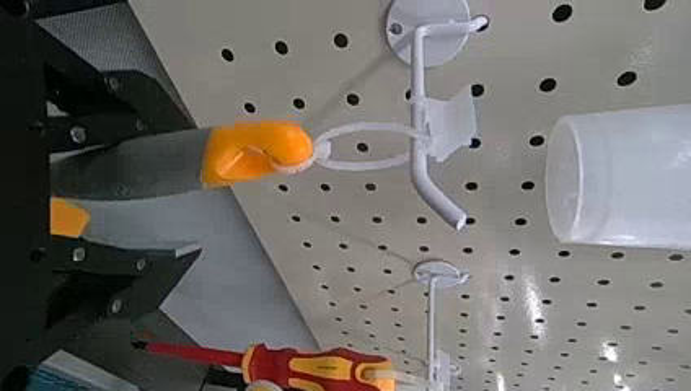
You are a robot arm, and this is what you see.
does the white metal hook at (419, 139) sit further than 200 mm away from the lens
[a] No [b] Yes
[a]
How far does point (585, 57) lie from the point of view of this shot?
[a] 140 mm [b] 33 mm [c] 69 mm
[a]
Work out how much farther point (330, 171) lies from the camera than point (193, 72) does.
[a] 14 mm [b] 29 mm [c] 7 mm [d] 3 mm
[b]
